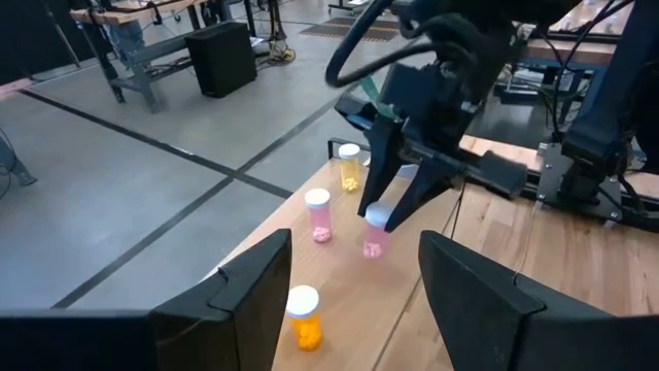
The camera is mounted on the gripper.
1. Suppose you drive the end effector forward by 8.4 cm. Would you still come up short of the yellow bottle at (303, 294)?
yep
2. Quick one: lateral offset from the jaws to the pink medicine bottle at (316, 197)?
2.7 cm left, approximately.
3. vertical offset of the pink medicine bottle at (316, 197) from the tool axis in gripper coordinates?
It's 7.4 cm down.
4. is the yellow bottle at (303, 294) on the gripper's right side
nope
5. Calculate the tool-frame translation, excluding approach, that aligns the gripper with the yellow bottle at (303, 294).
Move 3.3 cm left and 11.1 cm down.
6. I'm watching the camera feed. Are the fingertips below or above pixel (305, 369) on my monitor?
In the picture, the fingertips are above pixel (305, 369).
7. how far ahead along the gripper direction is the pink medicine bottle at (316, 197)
Looks like 23.1 cm.
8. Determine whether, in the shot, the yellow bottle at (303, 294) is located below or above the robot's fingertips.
In the shot, the yellow bottle at (303, 294) is below the robot's fingertips.
